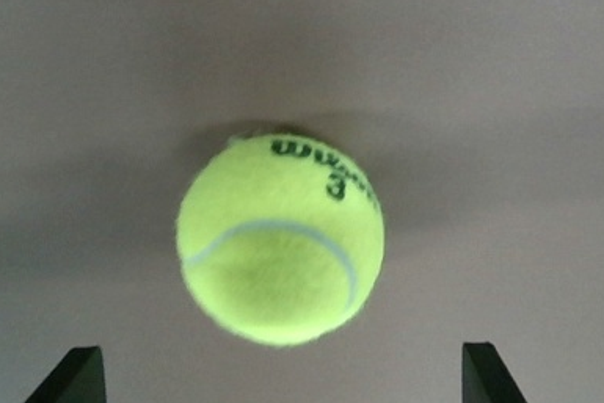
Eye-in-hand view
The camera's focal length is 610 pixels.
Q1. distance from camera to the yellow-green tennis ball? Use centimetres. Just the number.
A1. 17.9

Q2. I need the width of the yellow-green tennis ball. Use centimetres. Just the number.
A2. 6.5

